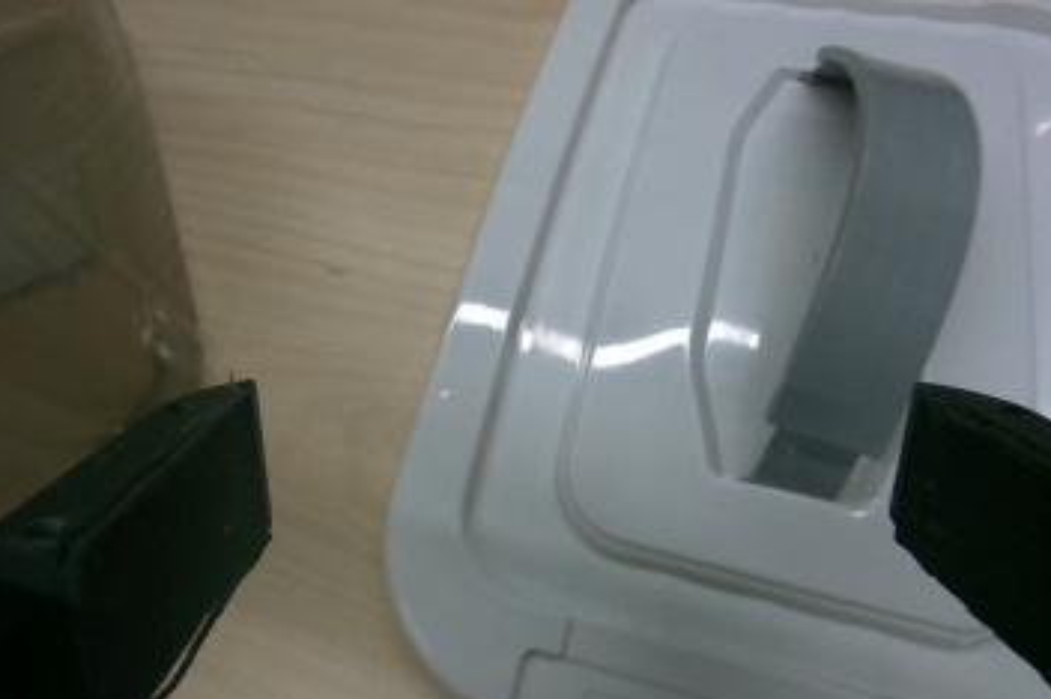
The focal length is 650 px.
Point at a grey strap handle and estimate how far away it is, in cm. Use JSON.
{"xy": [897, 252], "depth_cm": 12.8}
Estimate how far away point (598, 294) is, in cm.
17.6
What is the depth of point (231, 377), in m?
0.176
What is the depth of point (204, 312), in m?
0.186
